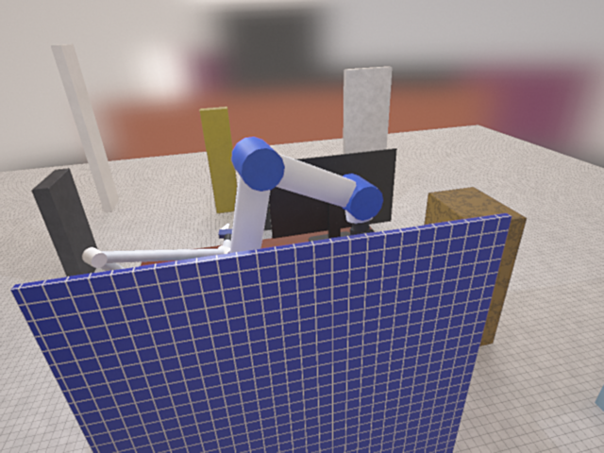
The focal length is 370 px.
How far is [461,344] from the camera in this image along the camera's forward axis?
45.14 inches

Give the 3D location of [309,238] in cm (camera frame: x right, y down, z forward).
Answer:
(3.5, 5.8, 184.3)

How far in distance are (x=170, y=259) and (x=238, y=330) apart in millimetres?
620

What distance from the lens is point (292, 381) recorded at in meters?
1.059

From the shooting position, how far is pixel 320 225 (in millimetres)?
1739

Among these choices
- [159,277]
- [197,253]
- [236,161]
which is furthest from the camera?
[197,253]

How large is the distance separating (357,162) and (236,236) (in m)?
0.822

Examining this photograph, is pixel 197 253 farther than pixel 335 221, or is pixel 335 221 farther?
pixel 335 221

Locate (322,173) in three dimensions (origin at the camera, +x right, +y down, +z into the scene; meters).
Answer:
(0.056, -0.148, 1.030)

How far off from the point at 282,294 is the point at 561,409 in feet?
5.410

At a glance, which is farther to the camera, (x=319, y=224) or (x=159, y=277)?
(x=319, y=224)

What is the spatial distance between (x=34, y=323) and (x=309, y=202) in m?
1.107

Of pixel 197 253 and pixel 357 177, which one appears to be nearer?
pixel 357 177

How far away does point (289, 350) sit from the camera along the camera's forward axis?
1002 mm

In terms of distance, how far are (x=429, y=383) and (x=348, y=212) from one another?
0.614m

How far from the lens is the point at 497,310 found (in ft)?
6.479

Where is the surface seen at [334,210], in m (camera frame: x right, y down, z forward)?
(0.148, -0.071, 1.691)

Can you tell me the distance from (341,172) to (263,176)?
0.782 metres

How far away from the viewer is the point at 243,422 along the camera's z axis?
109.3cm

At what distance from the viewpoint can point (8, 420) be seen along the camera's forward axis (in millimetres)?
1799

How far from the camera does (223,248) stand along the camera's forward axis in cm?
159.5

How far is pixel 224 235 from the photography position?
170.0cm

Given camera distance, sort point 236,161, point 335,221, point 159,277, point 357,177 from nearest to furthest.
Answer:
point 159,277
point 236,161
point 357,177
point 335,221
